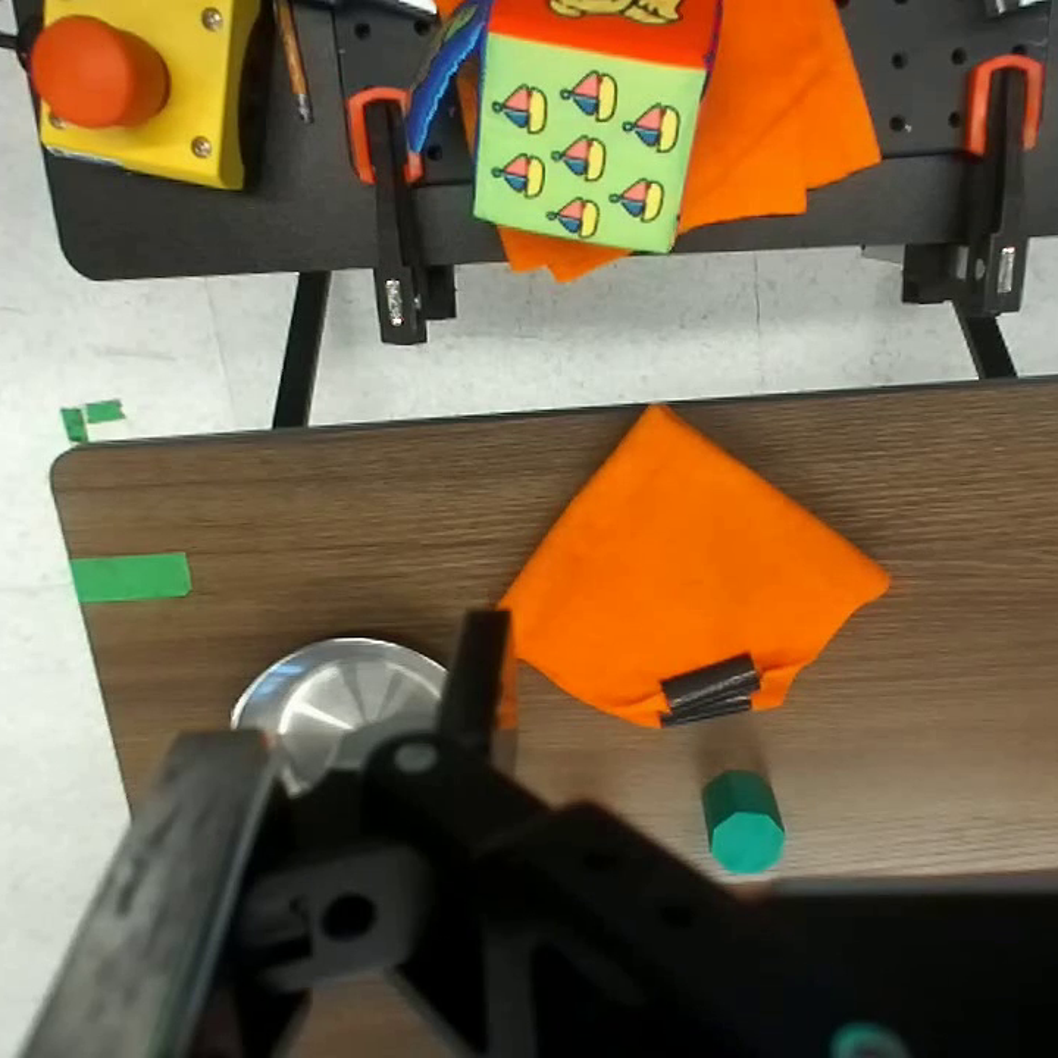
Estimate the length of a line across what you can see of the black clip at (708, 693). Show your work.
Physical size: about 4.9 cm
Endpoints: (669, 707), (759, 677)
Size in the image = sqrt((759 - 669)^2 + (707 - 677)^2) = 95 px
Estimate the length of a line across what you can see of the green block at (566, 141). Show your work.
Physical size: about 7.8 cm
Endpoints: (477, 126), (689, 163)
Size in the image = sqrt((689 - 477)^2 + (163 - 126)^2) = 215 px
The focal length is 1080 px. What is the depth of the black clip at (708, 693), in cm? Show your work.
Distance from the camera = focal length * physical size / size in the image = 1080 * 4.9 / 95 = 55.7 cm
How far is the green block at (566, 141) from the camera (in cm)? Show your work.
Distance from the camera = focal length * physical size / size in the image = 1080 * 7.8 / 215 = 39.2 cm
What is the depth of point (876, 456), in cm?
54.5
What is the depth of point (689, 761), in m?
0.60
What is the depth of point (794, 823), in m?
0.62
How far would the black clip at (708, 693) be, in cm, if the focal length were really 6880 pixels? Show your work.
Distance from the camera = focal length * physical size / size in the image = 6880 * 4.9 / 95 = 354.9 cm
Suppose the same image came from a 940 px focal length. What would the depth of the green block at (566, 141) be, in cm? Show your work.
Distance from the camera = focal length * physical size / size in the image = 940 * 7.8 / 215 = 34.1 cm
